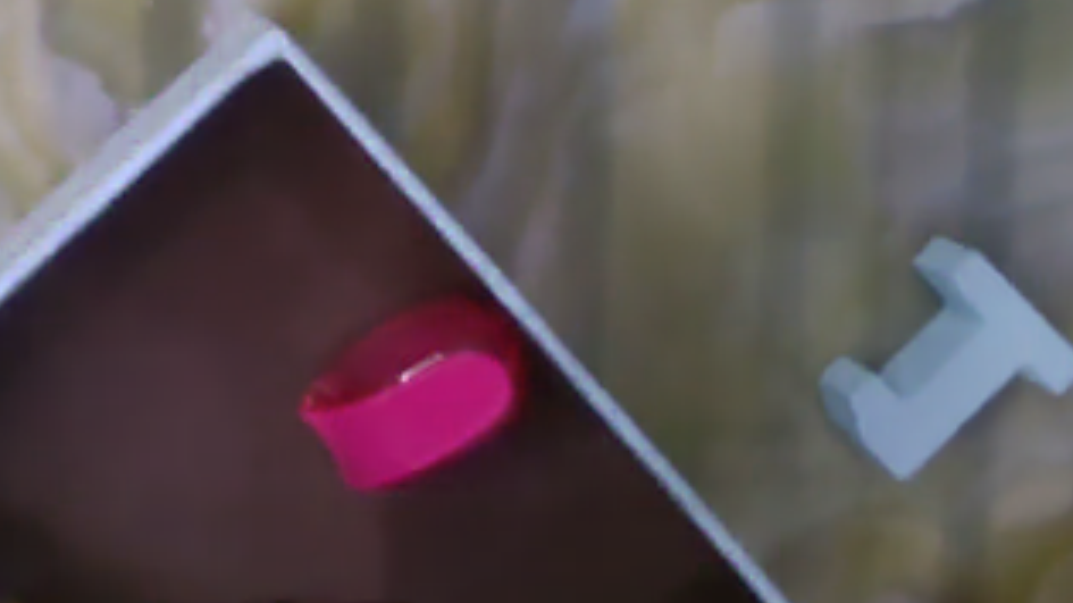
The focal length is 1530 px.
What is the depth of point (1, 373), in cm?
29.0
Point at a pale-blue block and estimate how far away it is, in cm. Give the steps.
Pixel: (989, 342)
Edge pixels: (867, 447), (1021, 293)
Size in the image = √((1021 - 867)² + (447 - 293)²) = 218 px
Actual size ≈ 4.1 cm
Depth = focal length × actual size / size in the image = 1530 × 4.1 / 218 = 28.8 cm
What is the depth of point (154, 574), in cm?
29.9
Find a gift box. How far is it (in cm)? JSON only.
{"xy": [66, 434], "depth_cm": 29.3}
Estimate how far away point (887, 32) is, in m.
0.295
